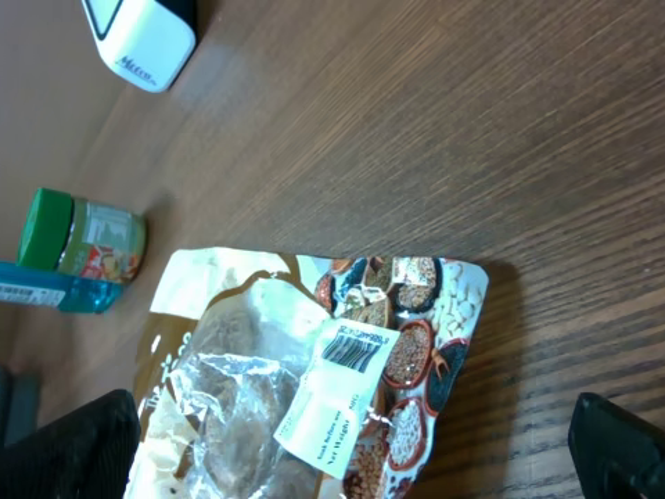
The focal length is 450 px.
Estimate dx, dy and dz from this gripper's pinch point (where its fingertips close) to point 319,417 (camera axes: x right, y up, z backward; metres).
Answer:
(-0.009, -0.020, -0.052)

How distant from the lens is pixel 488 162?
0.15 meters

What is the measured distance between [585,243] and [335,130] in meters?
0.13

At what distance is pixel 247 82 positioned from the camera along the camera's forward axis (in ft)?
1.02

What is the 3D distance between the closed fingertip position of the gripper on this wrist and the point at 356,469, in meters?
0.05

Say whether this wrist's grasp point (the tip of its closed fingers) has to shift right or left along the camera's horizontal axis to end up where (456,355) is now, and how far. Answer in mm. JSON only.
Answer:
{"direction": "right", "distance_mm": 31}

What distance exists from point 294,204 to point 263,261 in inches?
1.30

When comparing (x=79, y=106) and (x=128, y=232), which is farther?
(x=79, y=106)

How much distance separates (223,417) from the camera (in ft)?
0.63

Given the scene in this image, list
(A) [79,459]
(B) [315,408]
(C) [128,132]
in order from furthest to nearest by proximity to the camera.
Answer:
(C) [128,132], (B) [315,408], (A) [79,459]

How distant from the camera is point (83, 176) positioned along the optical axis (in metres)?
0.69

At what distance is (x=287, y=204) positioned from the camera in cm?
23.9

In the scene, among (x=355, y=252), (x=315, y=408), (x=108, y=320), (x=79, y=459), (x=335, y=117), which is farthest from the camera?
(x=108, y=320)

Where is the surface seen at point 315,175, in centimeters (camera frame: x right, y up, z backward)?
(-0.8, 3.7, -22.5)

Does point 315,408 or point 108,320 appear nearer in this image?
point 315,408

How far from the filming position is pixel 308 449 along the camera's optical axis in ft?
0.47

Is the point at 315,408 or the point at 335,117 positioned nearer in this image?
the point at 315,408

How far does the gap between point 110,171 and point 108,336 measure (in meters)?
0.23

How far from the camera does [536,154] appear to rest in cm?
13.6

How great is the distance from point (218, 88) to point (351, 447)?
300 mm

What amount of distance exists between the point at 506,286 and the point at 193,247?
239 mm

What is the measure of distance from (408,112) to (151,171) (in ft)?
1.06

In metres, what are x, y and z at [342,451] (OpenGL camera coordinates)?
(0.003, -0.062, -0.137)

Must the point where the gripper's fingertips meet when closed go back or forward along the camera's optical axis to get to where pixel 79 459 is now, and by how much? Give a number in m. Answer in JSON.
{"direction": "back", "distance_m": 0.017}

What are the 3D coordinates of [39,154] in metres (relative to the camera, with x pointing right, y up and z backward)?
(-0.452, 0.147, -0.712)

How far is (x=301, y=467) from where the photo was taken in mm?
145

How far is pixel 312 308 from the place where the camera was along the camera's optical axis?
0.624 ft
